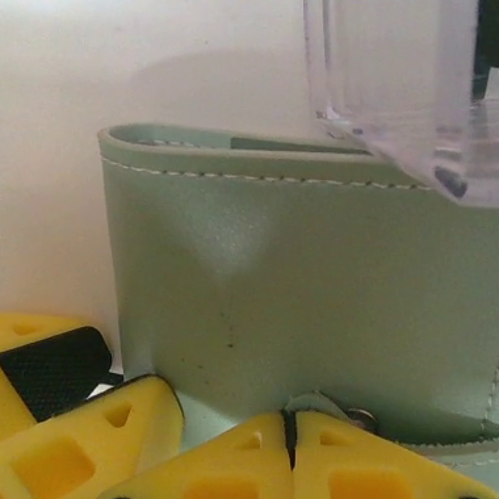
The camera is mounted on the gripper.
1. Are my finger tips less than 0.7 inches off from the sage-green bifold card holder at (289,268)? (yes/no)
no
